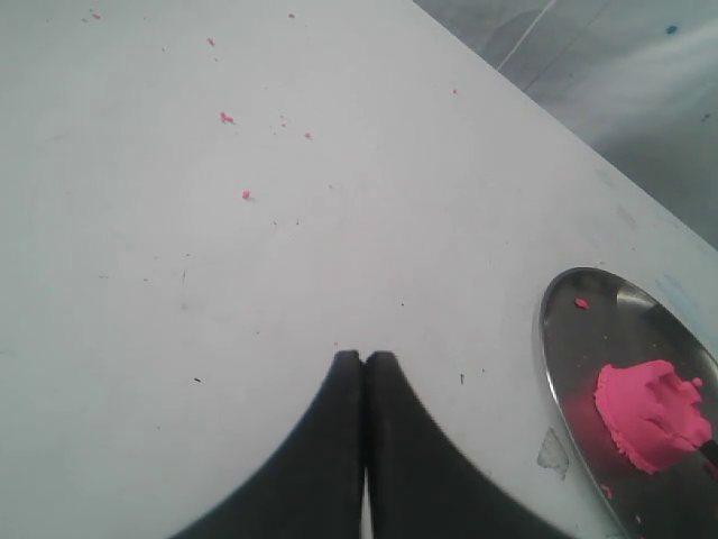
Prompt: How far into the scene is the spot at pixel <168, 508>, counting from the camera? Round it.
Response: 0.20 metres.

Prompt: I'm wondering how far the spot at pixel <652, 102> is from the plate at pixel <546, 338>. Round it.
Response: 0.51 metres.

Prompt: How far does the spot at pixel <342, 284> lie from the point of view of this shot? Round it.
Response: 0.32 metres.

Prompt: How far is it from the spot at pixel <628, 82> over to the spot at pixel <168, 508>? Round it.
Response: 0.75 metres.

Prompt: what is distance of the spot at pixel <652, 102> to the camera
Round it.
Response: 0.74 metres.

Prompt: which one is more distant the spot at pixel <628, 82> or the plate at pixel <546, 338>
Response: The spot at pixel <628, 82>.

